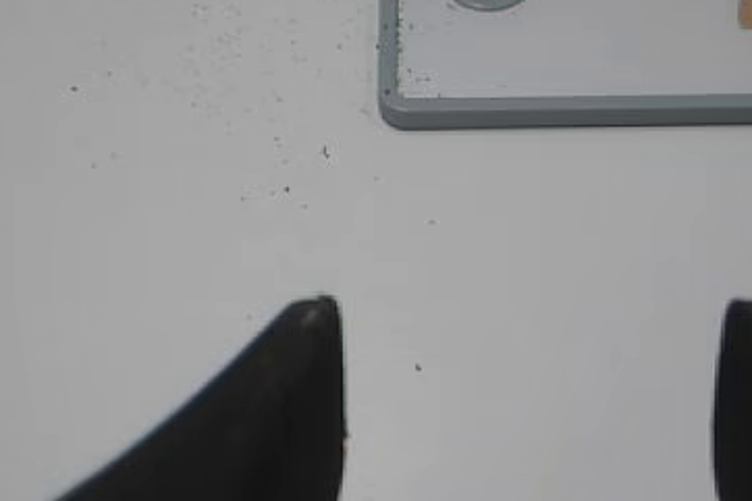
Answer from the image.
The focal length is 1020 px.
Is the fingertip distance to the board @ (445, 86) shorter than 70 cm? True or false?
true
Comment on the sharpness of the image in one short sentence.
The image is somewhat soft and blurry, with little fine detail.
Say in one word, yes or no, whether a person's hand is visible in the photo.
No
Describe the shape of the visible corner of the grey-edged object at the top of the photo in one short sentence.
The corner is rounded.
